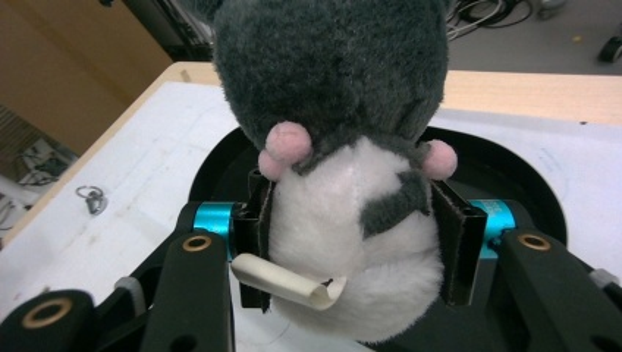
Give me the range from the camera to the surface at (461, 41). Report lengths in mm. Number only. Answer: 1265
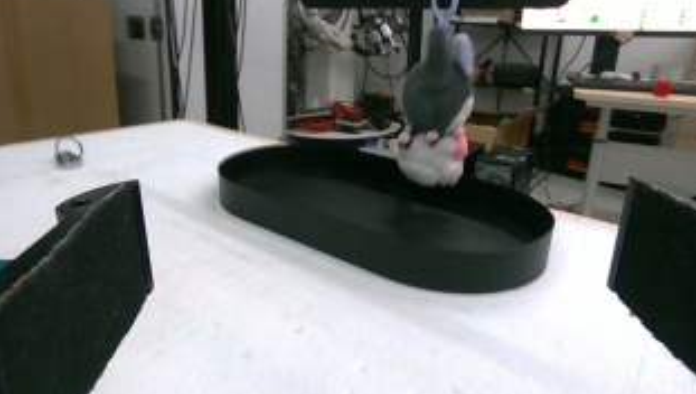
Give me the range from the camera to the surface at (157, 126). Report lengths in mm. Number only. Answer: 717
